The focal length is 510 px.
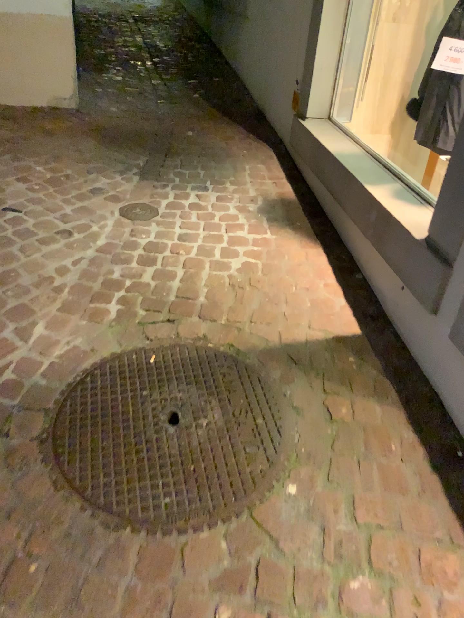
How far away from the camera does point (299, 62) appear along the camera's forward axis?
3014 millimetres

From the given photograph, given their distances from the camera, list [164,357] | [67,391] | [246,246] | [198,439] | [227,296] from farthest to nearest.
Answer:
[246,246] > [227,296] > [164,357] > [67,391] > [198,439]

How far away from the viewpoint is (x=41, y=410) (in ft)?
5.07

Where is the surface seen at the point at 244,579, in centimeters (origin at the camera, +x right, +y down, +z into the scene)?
(3, 63, 117)

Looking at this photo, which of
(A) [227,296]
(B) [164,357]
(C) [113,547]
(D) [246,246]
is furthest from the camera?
(D) [246,246]

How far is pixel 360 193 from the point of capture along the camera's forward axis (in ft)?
7.19

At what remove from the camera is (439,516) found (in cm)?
134

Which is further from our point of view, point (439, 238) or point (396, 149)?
point (396, 149)

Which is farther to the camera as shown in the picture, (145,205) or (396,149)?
(396,149)

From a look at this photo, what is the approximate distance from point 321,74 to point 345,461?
2.27m

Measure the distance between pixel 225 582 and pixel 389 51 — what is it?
290 cm

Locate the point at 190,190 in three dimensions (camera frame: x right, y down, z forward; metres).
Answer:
(-0.22, -0.62, 2.84)

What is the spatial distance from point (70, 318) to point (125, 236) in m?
0.63

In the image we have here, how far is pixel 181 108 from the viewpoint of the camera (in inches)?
161

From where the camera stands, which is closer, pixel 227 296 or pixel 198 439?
pixel 198 439

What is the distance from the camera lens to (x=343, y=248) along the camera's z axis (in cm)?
242

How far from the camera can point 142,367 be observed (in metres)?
1.73

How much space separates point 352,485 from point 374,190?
3.94 feet

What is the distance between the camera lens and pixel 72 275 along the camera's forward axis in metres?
2.09

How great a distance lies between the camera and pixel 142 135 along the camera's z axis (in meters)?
3.50

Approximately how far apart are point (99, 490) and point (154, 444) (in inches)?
7.9

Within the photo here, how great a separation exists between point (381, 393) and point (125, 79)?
12.9ft

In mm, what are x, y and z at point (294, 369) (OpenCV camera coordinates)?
(218, 230, 1758)
